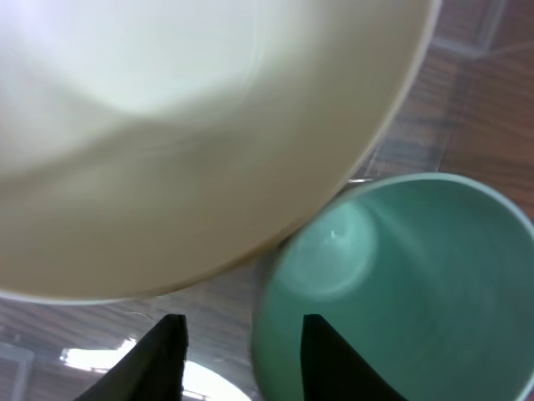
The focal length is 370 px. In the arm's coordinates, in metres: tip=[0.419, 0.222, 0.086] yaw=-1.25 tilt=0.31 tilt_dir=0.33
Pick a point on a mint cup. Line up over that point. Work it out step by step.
Mint cup: at (417, 264)
Going straight down, the gripper lands at: (238, 250)
Offset right in the picture ≈ 0.071 m
Offset up in the picture ≈ 0.004 m
Picture right, in the arm's axes = (cos(yaw), sin(yaw)) = (cos(-1.25), sin(-1.25)) = (0.315, -0.949)
Picture up, in the arm's axes = (-sin(yaw), cos(yaw)) = (0.949, 0.315)
Move = offset right * picture right + offset up * picture up = 0.071 * (0.315, -0.949) + 0.004 * (0.949, 0.315) = (0.026, -0.066) m
Target = tip + move = (0.419, 0.222) + (0.026, -0.066) = (0.445, 0.156) m
Length of the move = sqrt(0.026^2 + (-0.066)^2) = 0.071 m
Lined up to begin with (within 0.02 m)? 0.071 >= 0.02, so no
